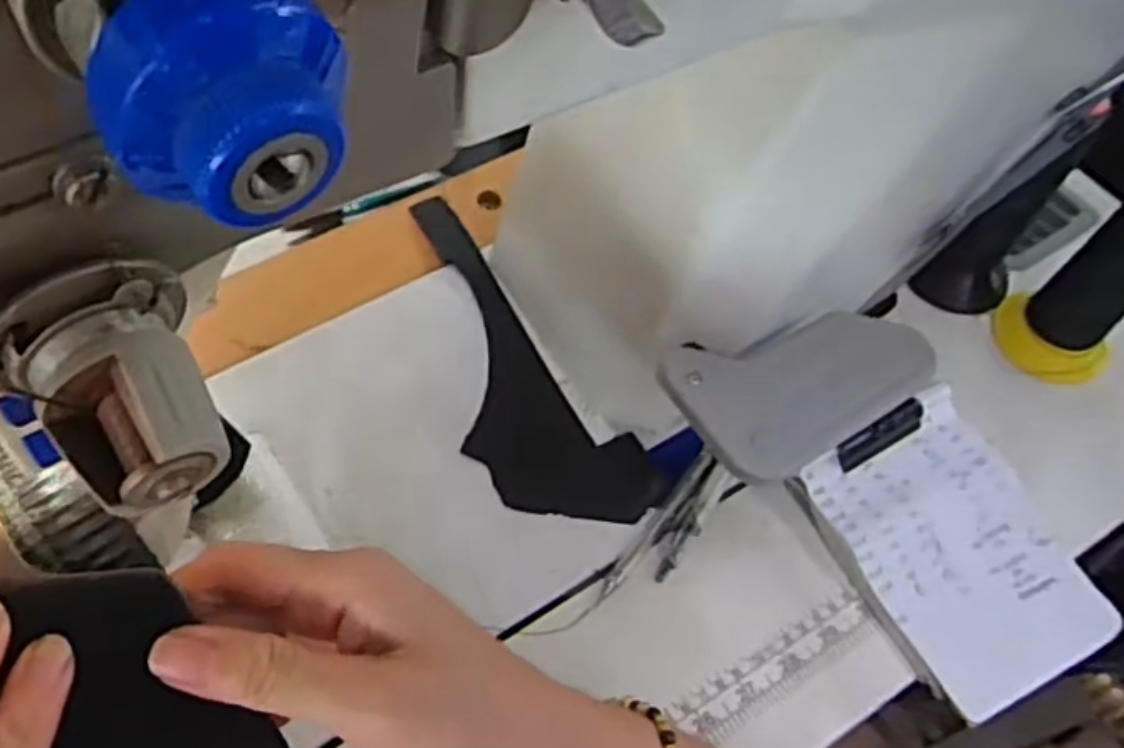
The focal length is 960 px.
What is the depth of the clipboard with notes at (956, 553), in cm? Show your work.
Edges: (861, 429), (1049, 681)
Real span ≈ 15.2 cm
Span in pixels = √((1049 − 861)² + (681 − 429)²) = 314 px
Depth = focal length × real span / span in pixels = 960 × 15.2 / 314 = 46.5 cm
